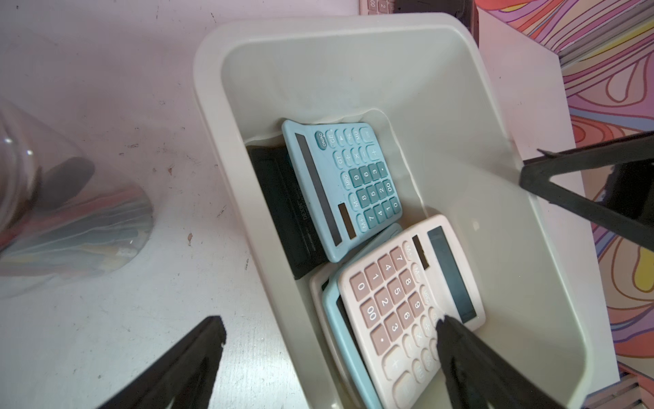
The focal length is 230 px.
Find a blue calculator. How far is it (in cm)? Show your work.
Pixel: (337, 158)
Edge pixels: (323, 124), (367, 239)
Apparent span = sqrt((367 - 323)**2 + (239 - 124)**2) = 123 px
Actual span ~ 10.9 cm
Distance = focal length * actual span / apparent span = 230 * 10.9 / 123 = 20.4 cm
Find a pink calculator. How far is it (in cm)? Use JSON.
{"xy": [409, 283], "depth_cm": 20.8}
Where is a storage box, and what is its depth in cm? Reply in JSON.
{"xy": [393, 73], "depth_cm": 19.8}
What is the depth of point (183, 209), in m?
0.214
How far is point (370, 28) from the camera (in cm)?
14.3
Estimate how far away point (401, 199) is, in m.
0.266
